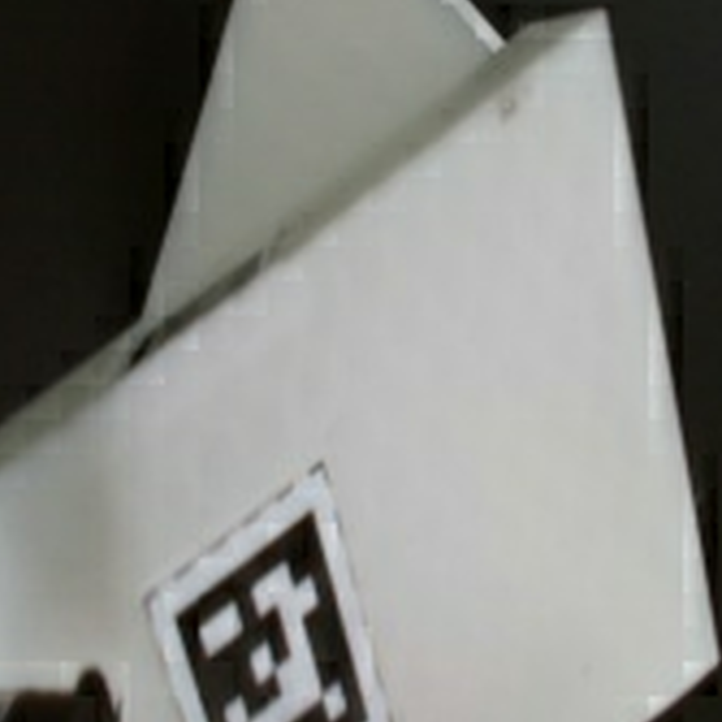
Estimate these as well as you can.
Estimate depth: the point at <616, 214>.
about 3.5 in
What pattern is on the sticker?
Black and white blocky squares
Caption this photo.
A pale, flat-sided object with a printed square marker stands against a dark background.
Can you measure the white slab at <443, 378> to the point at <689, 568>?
about 1.6 in
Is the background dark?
Yes, the background is nearly black.
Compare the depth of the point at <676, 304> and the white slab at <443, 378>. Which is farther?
the point at <676, 304>
